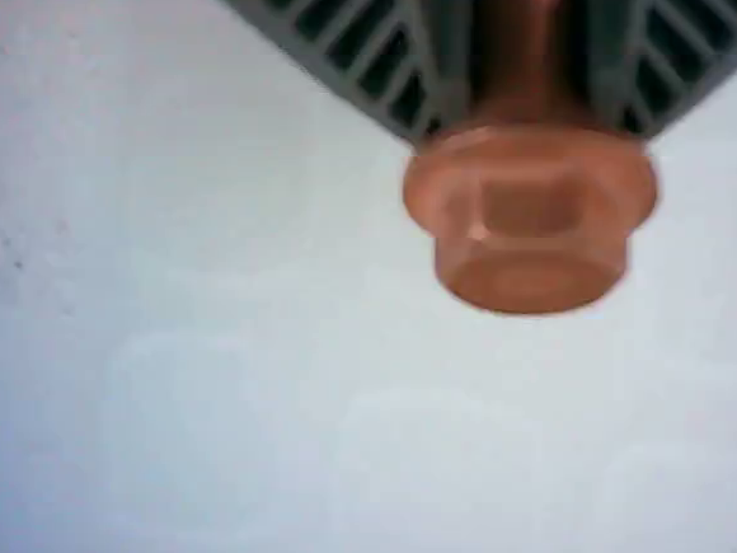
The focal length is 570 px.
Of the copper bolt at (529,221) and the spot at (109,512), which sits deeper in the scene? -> spot at (109,512)
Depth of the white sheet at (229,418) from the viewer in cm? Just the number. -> 29.1
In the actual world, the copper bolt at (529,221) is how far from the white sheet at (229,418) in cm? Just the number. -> 24.9
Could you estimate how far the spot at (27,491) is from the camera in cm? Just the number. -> 27.1
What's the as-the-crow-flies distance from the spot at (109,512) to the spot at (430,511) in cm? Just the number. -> 15.9
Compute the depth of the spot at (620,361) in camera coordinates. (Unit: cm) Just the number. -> 32.8
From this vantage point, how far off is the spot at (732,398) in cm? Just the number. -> 33.3
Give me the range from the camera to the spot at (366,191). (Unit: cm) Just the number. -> 31.4
